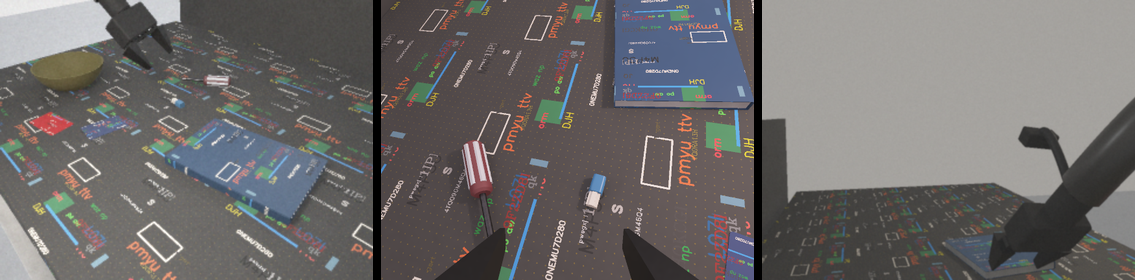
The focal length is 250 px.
Query: Point (674, 228) or point (734, 99), which one's closer?
Result: point (674, 228)
Query: what is distance of the screwdriver at (479, 177) to the camera
[millimeters]
Result: 273 mm
Query: Quick one: depth of the plug at (595, 190)? [millimeters]
Result: 264 mm
Query: Camera distance of the book at (677, 50)? [millimeters]
Result: 344 mm
Query: Looking from the camera, how much further away is point (566, 35) than point (419, 194)? [millimeters]
Result: 110 mm
Query: Tell me how far into the scene point (415, 241) sits, measured from the camera. [millimeters]
Result: 270 mm
